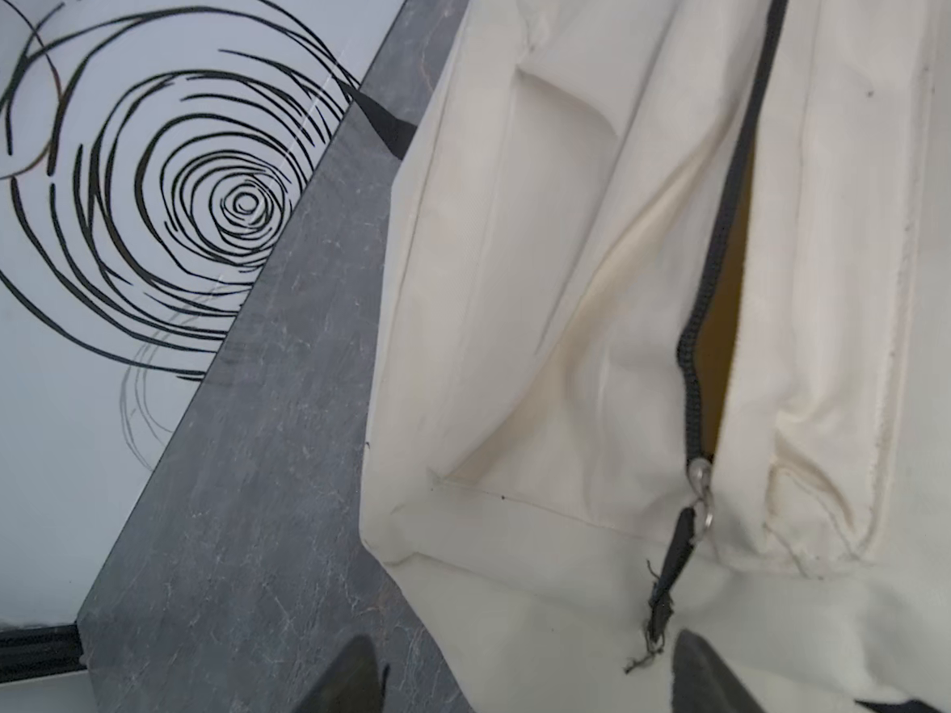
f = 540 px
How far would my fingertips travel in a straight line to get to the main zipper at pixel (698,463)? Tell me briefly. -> 7.3 cm from the fingertips.
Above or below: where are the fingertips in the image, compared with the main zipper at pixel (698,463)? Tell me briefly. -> In the image, the fingertips are below the main zipper at pixel (698,463).
